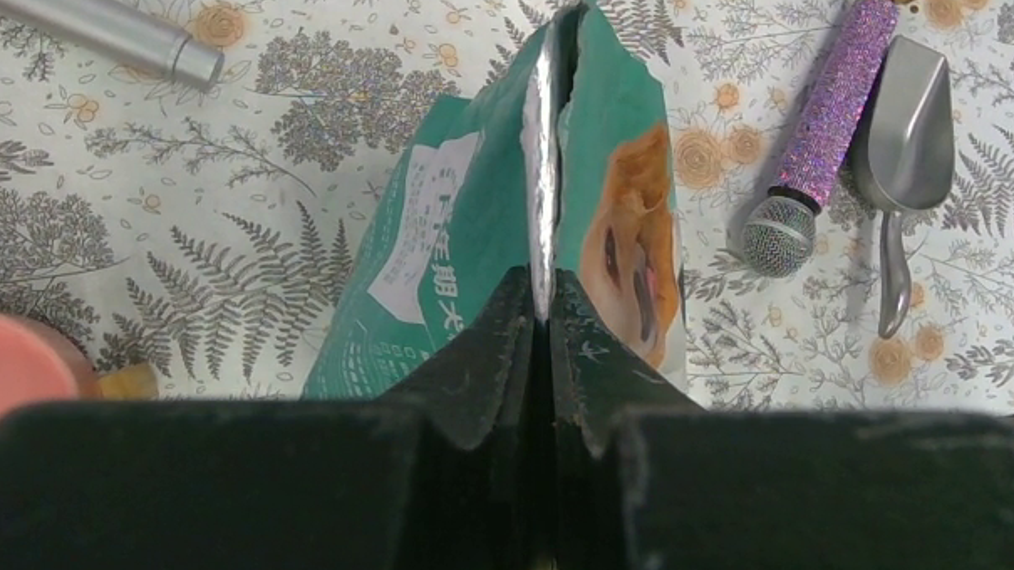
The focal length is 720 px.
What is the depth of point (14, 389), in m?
0.37
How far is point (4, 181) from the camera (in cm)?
40.2
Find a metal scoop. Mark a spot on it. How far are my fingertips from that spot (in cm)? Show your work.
Where the fingertips would meet: pixel (542, 284), depth ≈ 14.9 cm
Metal scoop: pixel (902, 151), depth ≈ 55.0 cm
Forward = object depth - fingertip depth = 55.0 - 14.9 = 40.1 cm
Right of the fingertips ≈ 27.0 cm
Down from the fingertips ≈ -5.1 cm
Total distance = √(forward² + right² + down²) = √(40.1² + 27.0² + (-5.1)²) = 48.6 cm
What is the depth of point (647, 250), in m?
0.25
